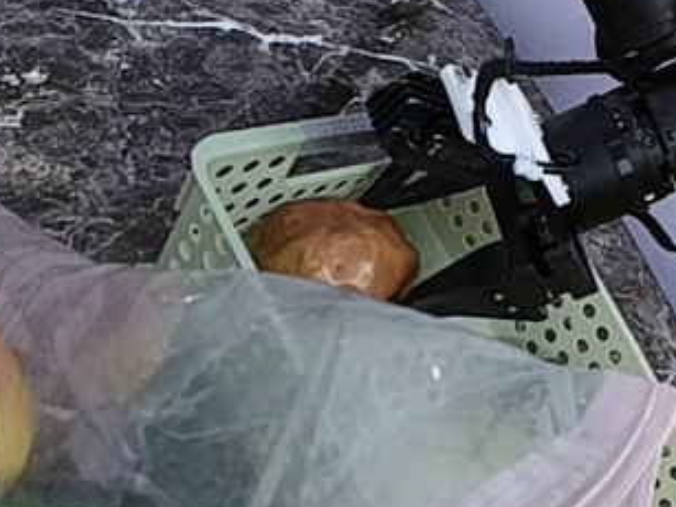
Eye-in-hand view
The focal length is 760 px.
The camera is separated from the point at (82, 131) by 38.6 cm.
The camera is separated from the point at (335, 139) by 35.7 cm.
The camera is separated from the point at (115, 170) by 38.3 cm.
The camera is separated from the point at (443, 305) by 35.5 cm.
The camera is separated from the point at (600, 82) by 67.9 cm.
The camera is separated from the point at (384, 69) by 55.4 cm.
